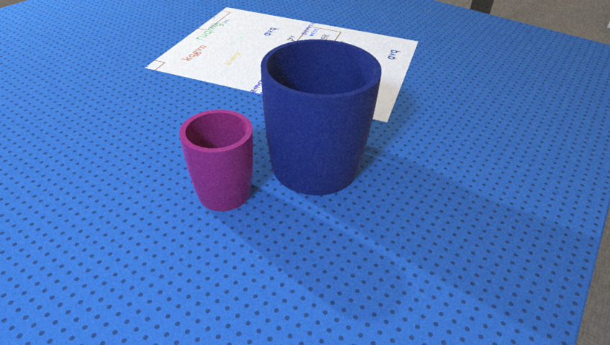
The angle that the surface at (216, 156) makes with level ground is 90°.
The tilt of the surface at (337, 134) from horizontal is 87°.
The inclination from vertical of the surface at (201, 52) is 90°.
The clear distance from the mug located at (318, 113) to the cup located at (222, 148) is 14 mm.
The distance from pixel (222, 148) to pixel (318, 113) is 72 mm.
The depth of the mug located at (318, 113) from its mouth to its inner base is 93 mm.
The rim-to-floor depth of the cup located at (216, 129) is 64 mm.
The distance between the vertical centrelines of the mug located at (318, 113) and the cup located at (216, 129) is 87 mm.
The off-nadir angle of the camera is 48°.
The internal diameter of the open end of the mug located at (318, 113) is 84 mm.
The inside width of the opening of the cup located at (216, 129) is 45 mm.
